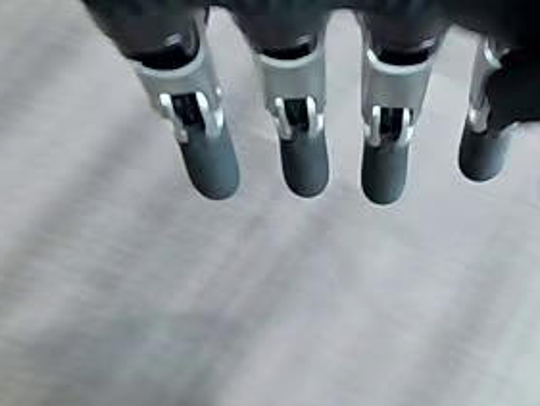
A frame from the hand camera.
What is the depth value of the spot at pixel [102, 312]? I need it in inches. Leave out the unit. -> 21.5
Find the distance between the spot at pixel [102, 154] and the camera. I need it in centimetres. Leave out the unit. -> 59.8
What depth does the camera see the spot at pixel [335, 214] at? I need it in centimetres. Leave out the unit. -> 59.2
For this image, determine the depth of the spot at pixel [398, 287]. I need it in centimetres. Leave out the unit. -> 57.0
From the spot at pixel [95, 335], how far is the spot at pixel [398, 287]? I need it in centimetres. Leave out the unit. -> 29.1
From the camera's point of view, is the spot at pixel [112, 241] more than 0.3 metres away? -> yes
